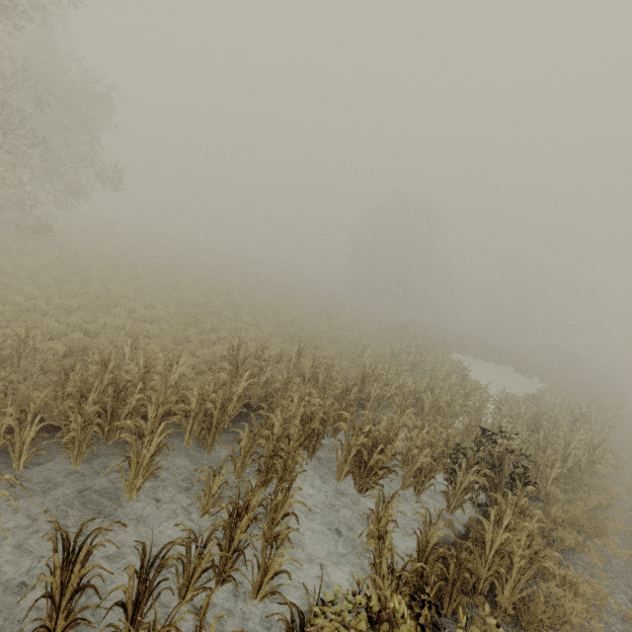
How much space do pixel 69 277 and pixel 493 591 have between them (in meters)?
17.7

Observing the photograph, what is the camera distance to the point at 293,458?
6703 millimetres

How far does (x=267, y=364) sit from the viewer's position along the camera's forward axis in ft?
31.7

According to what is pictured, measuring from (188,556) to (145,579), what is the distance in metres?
0.66

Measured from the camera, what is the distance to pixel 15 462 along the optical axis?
532cm

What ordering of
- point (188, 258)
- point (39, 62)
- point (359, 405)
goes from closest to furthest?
point (359, 405) < point (39, 62) < point (188, 258)

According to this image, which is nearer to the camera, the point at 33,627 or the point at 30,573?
the point at 33,627

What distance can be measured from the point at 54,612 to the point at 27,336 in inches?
232

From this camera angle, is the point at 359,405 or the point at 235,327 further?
the point at 235,327

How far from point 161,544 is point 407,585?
149 inches

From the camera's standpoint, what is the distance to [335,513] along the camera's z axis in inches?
269

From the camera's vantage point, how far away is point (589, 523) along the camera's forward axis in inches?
344

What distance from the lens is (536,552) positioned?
5.31 meters

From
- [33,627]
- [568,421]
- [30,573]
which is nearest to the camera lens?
[33,627]

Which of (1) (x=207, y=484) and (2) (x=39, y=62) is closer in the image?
(1) (x=207, y=484)

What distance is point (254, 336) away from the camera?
618 inches

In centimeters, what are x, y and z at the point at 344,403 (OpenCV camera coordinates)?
(84, 261, 945)

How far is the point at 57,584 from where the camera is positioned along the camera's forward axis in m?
3.40

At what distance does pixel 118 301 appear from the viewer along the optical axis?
13.3m

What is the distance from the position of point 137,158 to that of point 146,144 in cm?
413

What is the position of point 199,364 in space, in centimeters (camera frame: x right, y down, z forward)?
(-383, 161, 1042)

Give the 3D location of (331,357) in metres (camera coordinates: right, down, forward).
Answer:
(0.80, 2.20, 16.58)
